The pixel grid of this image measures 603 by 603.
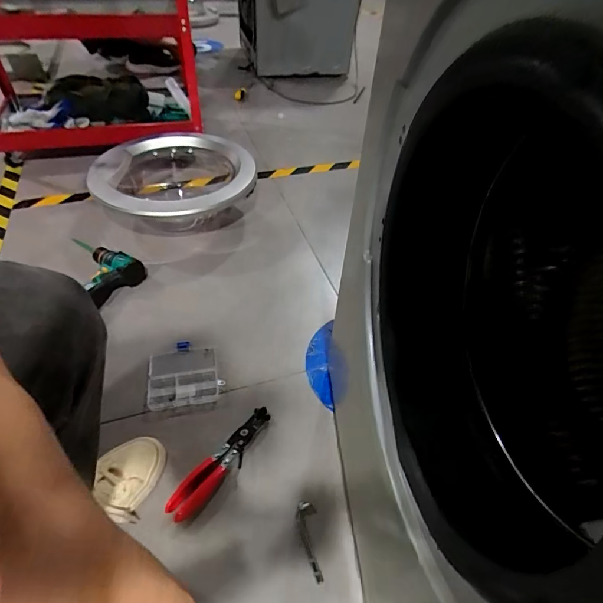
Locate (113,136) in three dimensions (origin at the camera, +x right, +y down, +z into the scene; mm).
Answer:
(-594, -521, 1260)

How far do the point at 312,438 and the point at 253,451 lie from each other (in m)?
0.102

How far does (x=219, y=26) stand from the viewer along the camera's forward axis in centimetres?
206.8

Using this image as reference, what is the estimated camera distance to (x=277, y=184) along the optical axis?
1280 millimetres

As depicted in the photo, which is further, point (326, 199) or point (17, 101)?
point (17, 101)

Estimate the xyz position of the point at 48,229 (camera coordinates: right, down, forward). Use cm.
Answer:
(-67.8, -19.2, 106.9)

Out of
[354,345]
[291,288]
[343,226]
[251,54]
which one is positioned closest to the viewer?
[354,345]

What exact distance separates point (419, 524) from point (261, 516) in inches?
13.09

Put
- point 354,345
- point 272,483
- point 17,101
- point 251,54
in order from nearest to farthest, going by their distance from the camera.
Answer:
point 272,483 < point 354,345 < point 17,101 < point 251,54

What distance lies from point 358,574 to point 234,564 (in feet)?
0.579

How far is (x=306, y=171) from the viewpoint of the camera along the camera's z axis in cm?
131.1

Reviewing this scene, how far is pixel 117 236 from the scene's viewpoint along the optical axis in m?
1.041

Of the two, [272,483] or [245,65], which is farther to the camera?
[245,65]

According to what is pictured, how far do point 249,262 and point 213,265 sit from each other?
0.090 metres

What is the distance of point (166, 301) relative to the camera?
910mm

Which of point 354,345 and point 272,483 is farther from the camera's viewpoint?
point 354,345

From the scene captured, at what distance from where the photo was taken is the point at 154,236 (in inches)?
40.89

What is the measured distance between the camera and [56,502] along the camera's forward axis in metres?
0.181

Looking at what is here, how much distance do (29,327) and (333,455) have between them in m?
0.506

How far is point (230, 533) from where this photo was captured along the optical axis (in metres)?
0.601

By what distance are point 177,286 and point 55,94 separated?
937 millimetres

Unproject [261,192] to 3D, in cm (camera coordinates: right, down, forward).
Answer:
(-12.6, -34.6, 125.9)

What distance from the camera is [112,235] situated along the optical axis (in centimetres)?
104.2
